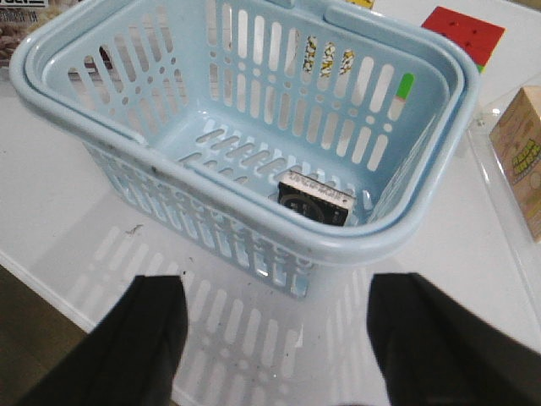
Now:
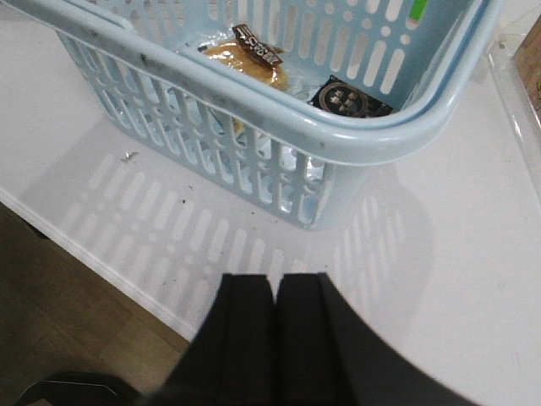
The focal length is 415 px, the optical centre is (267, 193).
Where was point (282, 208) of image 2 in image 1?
[277, 280]
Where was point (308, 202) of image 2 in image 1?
[301, 279]
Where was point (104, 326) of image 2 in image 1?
hidden
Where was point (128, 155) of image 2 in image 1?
[132, 227]
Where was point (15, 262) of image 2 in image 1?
[12, 309]
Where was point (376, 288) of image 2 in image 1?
[365, 360]
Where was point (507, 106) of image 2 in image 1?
[485, 180]
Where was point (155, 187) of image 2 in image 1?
[158, 258]
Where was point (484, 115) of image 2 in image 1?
[464, 188]
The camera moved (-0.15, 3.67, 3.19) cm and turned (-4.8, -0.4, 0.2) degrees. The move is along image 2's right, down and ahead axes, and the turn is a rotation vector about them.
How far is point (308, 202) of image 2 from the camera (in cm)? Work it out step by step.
Same point in image 1: (301, 279)
Lens distortion: small
Without the rotation = (301, 279) rotated by (4.8, 0.4, -0.2) degrees = (304, 243)
Shift in y = 243 - 202 = 41 px
Pixels from centre = 243 - 193 = 50 px
Depth = (focal length * move down - pixels from centre * move ahead) / shift = (415 * 3.67 - 50 * 3.19) / 41 = (1523.05 - 159.5) / 41 = 1363.55 / 41 = 33.3 cm
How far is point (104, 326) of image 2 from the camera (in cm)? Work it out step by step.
Same point in image 1: hidden, so can't triangulate
Estimated depth ~ 115.2 cm
